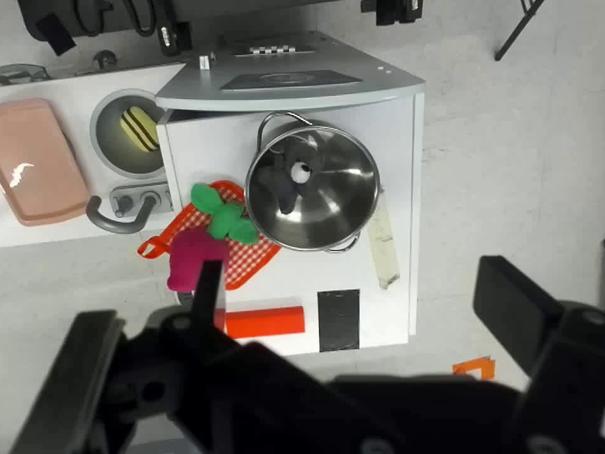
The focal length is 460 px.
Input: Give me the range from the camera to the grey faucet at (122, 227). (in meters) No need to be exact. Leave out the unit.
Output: 0.71
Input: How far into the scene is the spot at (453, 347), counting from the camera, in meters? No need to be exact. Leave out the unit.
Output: 1.62
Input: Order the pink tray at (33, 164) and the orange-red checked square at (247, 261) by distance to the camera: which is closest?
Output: orange-red checked square
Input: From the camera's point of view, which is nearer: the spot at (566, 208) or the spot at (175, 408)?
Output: spot at (175, 408)
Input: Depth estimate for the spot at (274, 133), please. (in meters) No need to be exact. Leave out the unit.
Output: 0.44
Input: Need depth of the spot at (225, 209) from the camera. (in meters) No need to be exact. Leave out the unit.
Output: 0.45
